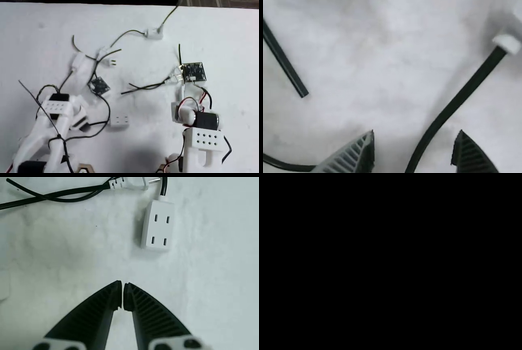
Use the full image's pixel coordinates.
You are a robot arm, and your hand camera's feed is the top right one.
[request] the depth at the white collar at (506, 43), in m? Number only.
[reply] 0.10
